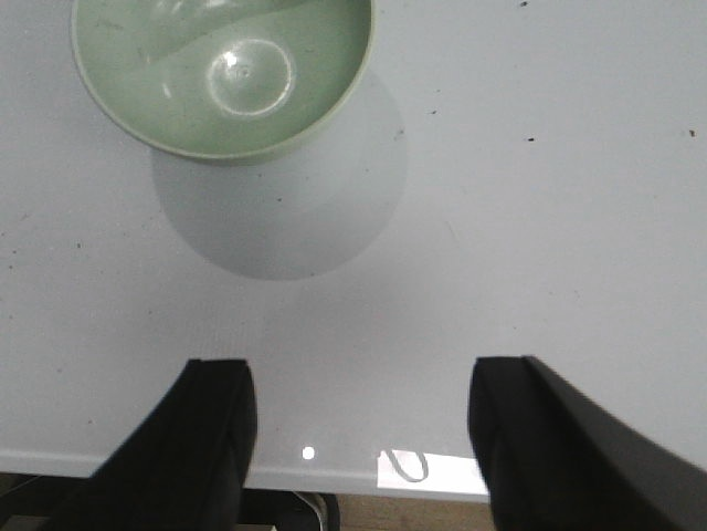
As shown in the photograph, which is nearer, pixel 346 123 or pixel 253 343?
pixel 253 343

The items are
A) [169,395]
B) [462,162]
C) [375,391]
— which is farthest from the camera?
[462,162]

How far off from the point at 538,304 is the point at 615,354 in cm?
4.5

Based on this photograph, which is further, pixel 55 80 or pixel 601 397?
pixel 55 80

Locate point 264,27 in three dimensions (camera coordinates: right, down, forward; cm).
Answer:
(-4.8, -12.7, 30.8)

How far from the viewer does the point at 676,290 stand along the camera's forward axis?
287mm

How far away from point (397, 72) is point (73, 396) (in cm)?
23.9

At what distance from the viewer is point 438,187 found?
11.56 inches

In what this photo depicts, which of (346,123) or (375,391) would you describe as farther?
(346,123)

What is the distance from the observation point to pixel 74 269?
28.0cm

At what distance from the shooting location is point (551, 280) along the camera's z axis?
0.938ft

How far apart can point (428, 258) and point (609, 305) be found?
0.097 m

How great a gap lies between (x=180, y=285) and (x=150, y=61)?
0.126 m

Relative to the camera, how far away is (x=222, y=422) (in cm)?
9.1

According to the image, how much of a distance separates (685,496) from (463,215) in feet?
0.747

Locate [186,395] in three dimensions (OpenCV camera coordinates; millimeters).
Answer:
(-30, 26, 98)

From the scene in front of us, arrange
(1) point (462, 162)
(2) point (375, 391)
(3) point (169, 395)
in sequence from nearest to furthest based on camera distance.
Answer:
(3) point (169, 395) < (2) point (375, 391) < (1) point (462, 162)

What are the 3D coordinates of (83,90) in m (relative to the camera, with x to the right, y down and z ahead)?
(-0.145, -0.088, 0.299)

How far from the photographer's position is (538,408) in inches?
3.69

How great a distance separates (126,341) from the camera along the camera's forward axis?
275 mm

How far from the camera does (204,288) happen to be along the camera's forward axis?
0.281 metres

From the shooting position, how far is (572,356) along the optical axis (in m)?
0.279

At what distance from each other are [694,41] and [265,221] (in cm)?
26.6
